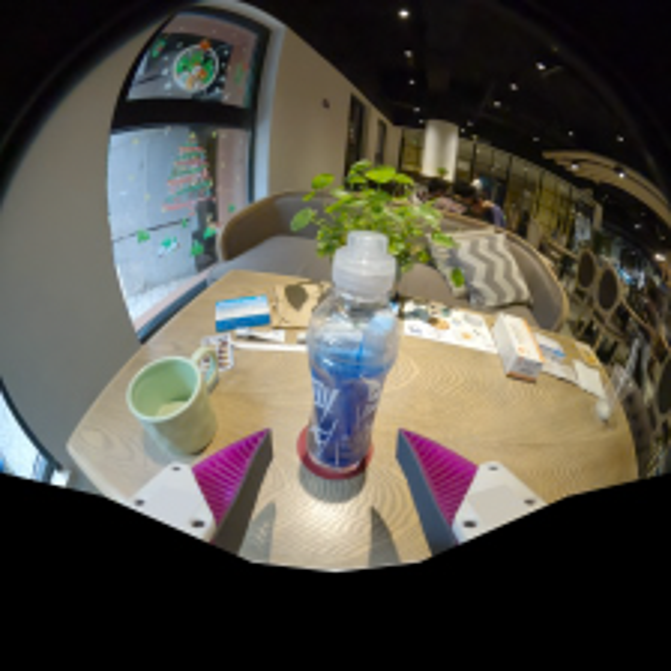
Roughly how far is the pale green mug at (175,402) from the pale wooden table at (480,405) in the actual scene?

45.9 cm

Depth estimate for the pale wooden table at (480,405), please.

36.0 cm

Is the camera more than 60 cm away from the pale green mug at (175,402)?

no

The leafy potted plant at (375,211) closer than 100 cm to the lens?

yes

dist point (295,471) to the leafy potted plant at (375,211)?

45.2 cm

How much farther than point (268,265) is point (256,223) from the camera?

18.4 cm

does the chair at (265,226) sit further than 200 cm away from the lens

no

What's the camera's distance to point (471,163)?

439.5 cm

